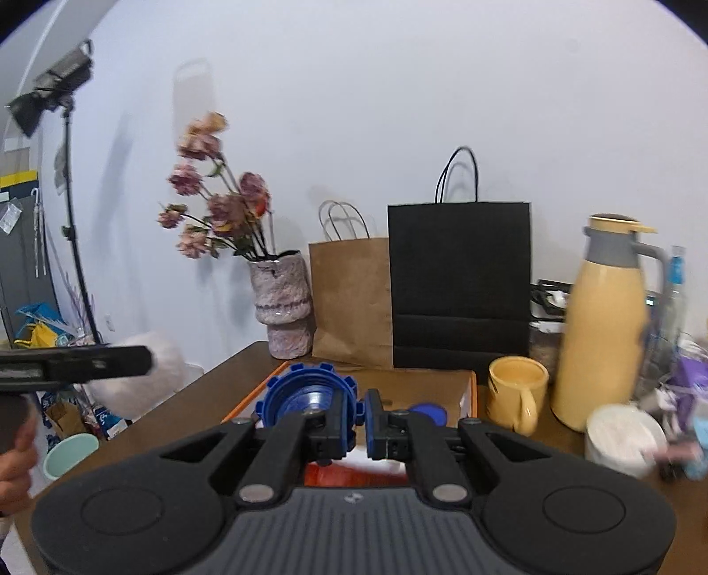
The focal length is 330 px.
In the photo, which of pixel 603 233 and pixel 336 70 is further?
pixel 336 70

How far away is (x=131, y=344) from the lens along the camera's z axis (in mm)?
163

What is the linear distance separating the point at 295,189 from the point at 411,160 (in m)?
0.281

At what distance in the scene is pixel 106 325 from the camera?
141.6cm

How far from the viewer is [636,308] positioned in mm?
315

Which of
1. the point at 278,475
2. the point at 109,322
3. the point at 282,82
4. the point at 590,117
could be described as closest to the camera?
the point at 278,475

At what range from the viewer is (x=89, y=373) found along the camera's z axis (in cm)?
13.1

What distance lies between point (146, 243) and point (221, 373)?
27.71 inches

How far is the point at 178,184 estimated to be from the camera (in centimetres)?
54.4

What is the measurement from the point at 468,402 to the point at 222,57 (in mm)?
1048

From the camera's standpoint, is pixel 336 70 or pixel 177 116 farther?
pixel 177 116

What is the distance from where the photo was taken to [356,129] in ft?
2.027

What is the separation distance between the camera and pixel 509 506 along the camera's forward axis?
0.049 meters

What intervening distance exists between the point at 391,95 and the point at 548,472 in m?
0.706

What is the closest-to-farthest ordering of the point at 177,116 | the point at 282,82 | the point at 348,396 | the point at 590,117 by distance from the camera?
the point at 348,396 → the point at 590,117 → the point at 282,82 → the point at 177,116

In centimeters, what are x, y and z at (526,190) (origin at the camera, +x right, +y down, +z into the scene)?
(32.3, -24.3, 53.1)

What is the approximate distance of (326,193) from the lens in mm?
698

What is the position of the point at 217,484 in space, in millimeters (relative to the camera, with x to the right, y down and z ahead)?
(-30, 36, 61)

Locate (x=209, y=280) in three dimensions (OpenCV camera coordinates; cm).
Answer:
(-45.3, -11.8, 94.5)

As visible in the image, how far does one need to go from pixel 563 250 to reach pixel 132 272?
145.6 centimetres

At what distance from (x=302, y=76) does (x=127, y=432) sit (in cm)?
85.4

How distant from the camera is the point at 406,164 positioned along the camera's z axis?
60.6 cm

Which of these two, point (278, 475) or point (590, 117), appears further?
point (590, 117)
